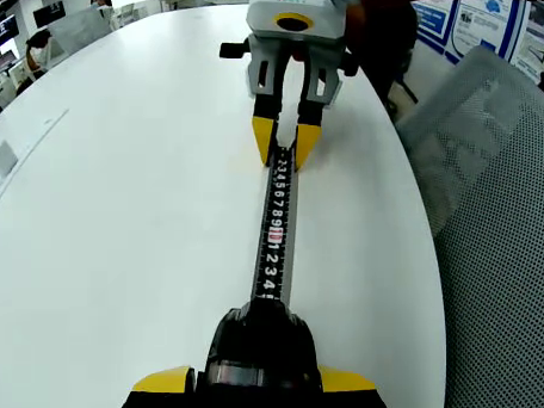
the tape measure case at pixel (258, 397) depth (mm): 62
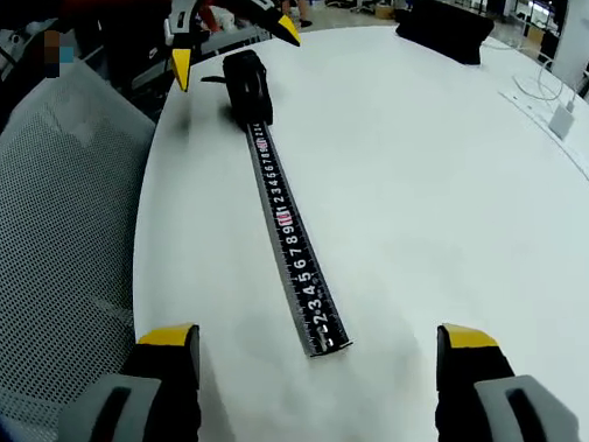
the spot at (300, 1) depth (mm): 2926
